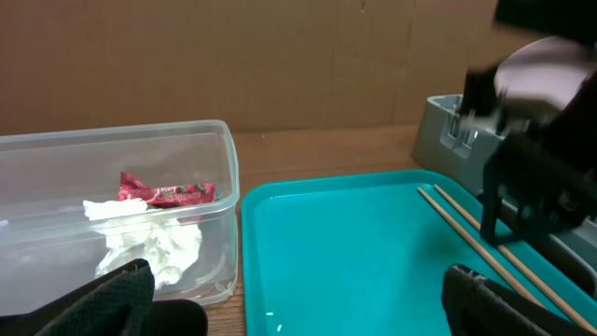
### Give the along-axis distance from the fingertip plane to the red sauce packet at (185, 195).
~21.9 centimeters

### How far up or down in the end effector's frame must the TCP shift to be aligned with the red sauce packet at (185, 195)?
down by 10.3 centimeters

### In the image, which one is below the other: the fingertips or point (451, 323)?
point (451, 323)

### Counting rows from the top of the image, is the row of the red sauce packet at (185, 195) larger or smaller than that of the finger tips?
smaller

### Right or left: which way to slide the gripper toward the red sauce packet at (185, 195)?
left

